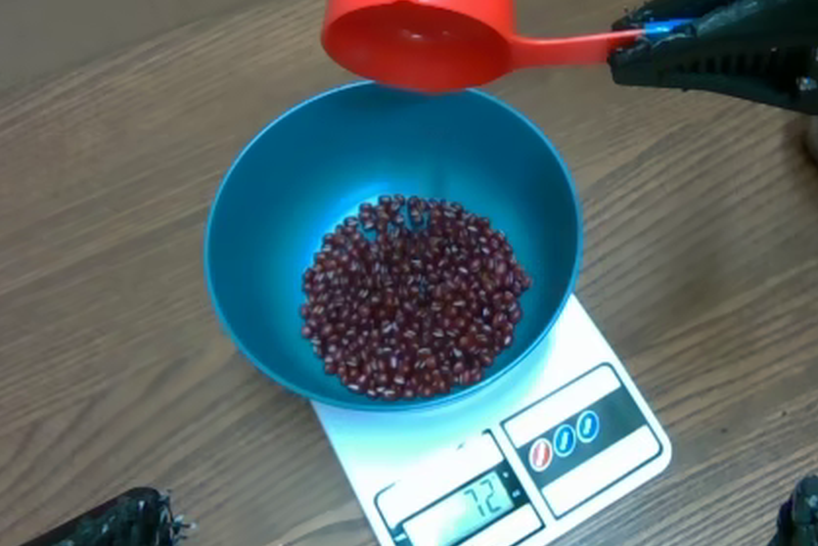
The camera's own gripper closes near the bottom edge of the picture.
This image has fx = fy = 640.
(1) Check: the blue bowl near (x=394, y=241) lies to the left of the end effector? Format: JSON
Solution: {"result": true}
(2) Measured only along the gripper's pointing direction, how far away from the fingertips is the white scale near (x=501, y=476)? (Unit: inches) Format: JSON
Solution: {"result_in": 7.0}
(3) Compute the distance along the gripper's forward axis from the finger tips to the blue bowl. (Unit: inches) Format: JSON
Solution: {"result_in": 9.9}
